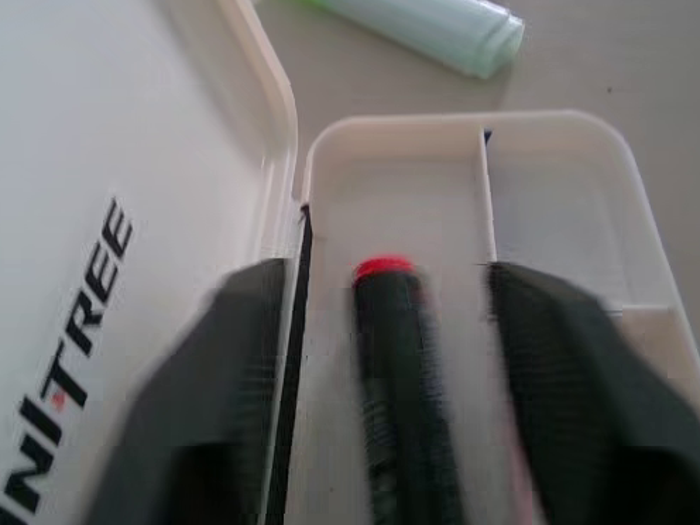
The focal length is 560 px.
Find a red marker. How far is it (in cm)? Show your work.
Pixel: (401, 385)
Endpoints: (362, 425), (447, 418)
Span in the image = √((447 - 362)² + (425 - 418)²) = 85 px
Actual span ≈ 1.7 cm
Depth = focal length × actual span / span in the image = 560 × 1.7 / 85 = 11.2 cm
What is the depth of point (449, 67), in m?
0.185
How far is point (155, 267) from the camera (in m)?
0.099
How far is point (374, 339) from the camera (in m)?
0.118
